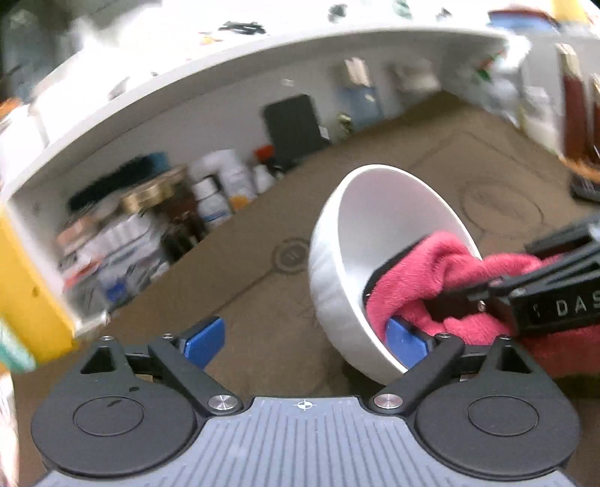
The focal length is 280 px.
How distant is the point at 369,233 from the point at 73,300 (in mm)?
357

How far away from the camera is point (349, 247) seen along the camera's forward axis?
0.536 feet

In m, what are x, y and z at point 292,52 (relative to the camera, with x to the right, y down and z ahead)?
(-0.017, -0.263, 0.297)

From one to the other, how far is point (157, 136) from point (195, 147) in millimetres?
68

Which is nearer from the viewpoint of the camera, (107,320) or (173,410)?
(173,410)

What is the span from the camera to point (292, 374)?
7.04 inches

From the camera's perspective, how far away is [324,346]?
0.629 feet

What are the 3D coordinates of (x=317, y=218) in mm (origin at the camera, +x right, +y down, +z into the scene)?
(12, -37, 290)

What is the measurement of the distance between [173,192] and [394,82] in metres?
0.45

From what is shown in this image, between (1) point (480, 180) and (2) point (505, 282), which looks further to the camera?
(1) point (480, 180)

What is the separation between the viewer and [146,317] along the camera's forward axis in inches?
10.06

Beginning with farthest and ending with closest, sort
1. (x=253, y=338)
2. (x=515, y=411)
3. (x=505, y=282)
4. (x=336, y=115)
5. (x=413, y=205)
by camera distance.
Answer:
(x=336, y=115)
(x=253, y=338)
(x=413, y=205)
(x=505, y=282)
(x=515, y=411)

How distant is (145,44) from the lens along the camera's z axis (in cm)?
185.0

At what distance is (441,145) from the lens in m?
0.33

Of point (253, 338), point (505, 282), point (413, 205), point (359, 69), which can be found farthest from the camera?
point (359, 69)

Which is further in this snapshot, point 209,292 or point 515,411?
point 209,292

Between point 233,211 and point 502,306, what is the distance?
36.6 cm

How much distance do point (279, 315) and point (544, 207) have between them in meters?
0.32

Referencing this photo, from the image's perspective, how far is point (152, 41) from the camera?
1866 millimetres

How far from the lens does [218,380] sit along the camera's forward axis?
18.6cm

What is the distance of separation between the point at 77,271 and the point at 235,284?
0.729 feet

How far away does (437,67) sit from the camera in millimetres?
445

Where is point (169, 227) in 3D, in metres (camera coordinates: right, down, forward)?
(-0.173, -0.033, 0.327)
